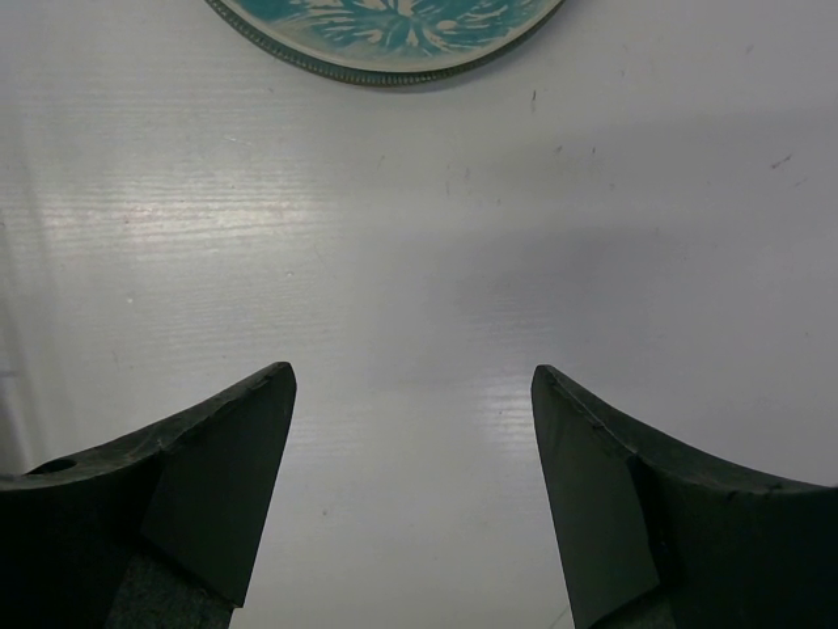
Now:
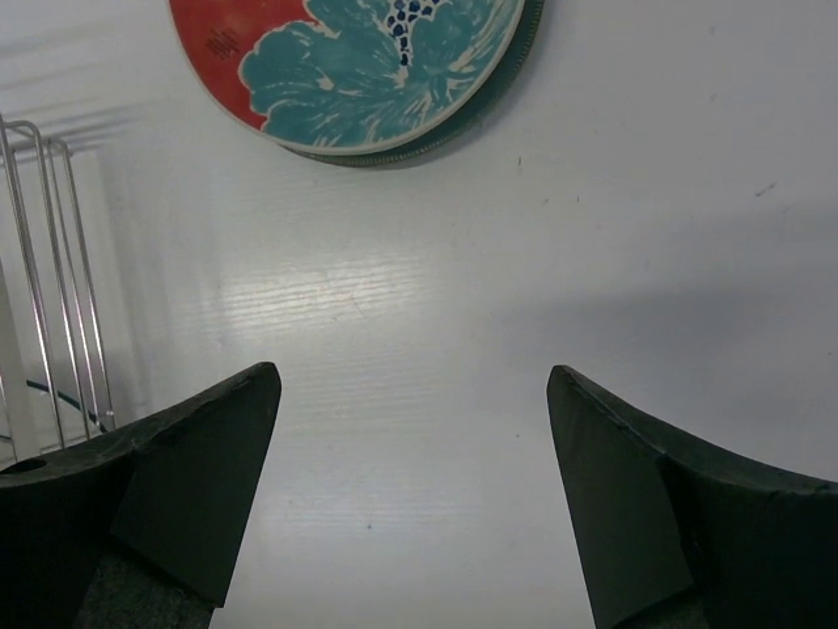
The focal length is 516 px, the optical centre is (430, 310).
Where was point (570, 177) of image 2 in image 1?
[589, 124]
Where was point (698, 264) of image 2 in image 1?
[707, 237]
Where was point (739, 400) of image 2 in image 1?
[722, 379]
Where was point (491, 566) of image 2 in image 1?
[459, 548]
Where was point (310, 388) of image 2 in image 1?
[256, 357]
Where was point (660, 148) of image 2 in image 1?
[688, 103]
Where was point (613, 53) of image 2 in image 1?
out of view
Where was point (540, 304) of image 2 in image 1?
[539, 270]
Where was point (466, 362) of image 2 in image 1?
[451, 331]
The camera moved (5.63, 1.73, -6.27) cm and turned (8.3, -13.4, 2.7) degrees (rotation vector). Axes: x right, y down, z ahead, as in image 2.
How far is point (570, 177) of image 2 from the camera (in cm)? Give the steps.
In image 1: (589, 124)
Lens distortion: small
With the camera's turn undone = (589, 124) rotated by (-8.3, 13.4, -2.7) degrees = (715, 180)
Shift in x = 715 - 570 = 145 px
Pixels from centre = 715 - 430 = 285 px
Depth = (focal length · move right - pixels from centre · move ahead) / shift = (516 · 5.63 - 285 · (-6.27)) / 145 = (2905.08 - (-1786.95)) / 145 = 4692.03 / 145 = 32.4 cm
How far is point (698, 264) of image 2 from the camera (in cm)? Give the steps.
In image 1: (707, 237)
Lens distortion: small
With the camera's turn undone = (707, 237) rotated by (-8.3, 13.4, -2.7) degrees = (880, 288)
Shift in x = 880 - 698 = 182 px
Pixels from centre = 880 - 430 = 450 px
Depth = (focal length · move right - pixels from centre · move ahead) / shift = (516 · 5.63 - 450 · (-6.27)) / 182 = (2905.08 - (-2821.5)) / 182 = 5726.58 / 182 = 31.5 cm
